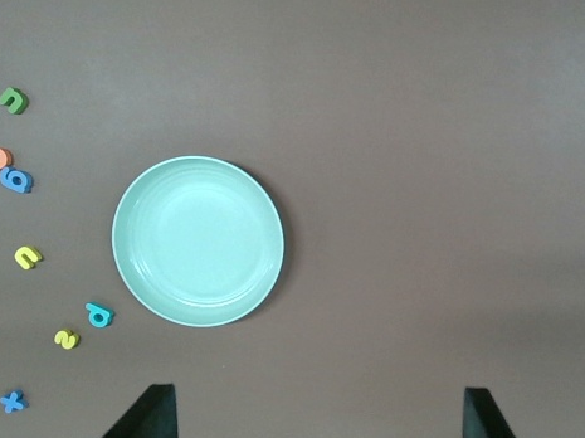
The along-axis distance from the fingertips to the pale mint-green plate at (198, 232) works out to 16.3 inches.
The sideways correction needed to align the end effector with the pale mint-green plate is 6.8 inches left.
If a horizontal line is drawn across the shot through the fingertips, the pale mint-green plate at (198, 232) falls above it.
